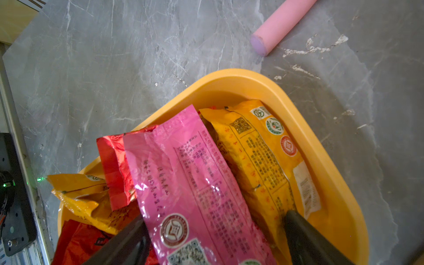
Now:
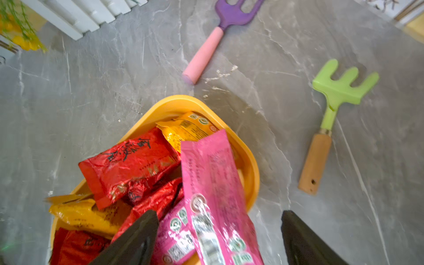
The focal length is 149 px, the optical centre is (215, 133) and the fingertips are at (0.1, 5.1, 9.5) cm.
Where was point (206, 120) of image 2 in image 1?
[280, 125]
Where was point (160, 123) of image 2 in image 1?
[205, 112]
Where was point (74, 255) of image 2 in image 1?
[76, 257]
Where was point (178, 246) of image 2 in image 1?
out of view
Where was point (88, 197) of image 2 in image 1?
[98, 188]
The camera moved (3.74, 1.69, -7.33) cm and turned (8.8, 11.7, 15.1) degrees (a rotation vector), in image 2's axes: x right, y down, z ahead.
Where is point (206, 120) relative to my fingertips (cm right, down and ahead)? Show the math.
In image 1: (280, 125)
Lens distortion: small
Corrected for the turn = (280, 125) rotated by (-8.8, -11.7, -15.1) degrees = (245, 136)
Shift in x = 245 - 206 = 39 px
Pixels from centre = 245 - 215 = 30 px
Depth = (focal length × move right - pixels from centre × move ahead) / shift = (149 × 3.74 - 30 × (-7.33)) / 39 = (557.26 - (-219.9)) / 39 = 777.16 / 39 = 19.9 cm
Right of the camera ≈ -1.1 cm
Down from the camera ≈ -1.6 cm
Offset = (right, down, depth) - fingertips = (-1.1, -1.6, 19.9) - (0.1, 5.1, 9.5) = (-1.2, -6.7, 10.4) cm
Between the fingers? no
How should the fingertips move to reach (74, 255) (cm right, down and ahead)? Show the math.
In image 1: (76, 257)
Lens distortion: small
Corrected for the turn = (76, 257) rotated by (-8.8, -11.7, -15.1) degrees = (27, 403)
Shift in y = 403 - 255 = 148 px
Pixels from centre = 403 - 133 = 270 px
Depth = (focal length × move down - pixels from centre × move ahead) / shift = (149 × 1.69 - 270 × (-7.33)) / 148 = (251.81 - (-1979.1)) / 148 = 2230.91 / 148 = 15.1 cm
Right of the camera ≈ -14.3 cm
Down from the camera ≈ 11.6 cm
Offset = (right, down, depth) - fingertips = (-14.3, 11.6, 15.1) - (0.1, 5.1, 9.5) = (-14.4, 6.5, 5.6) cm
Between the fingers? no
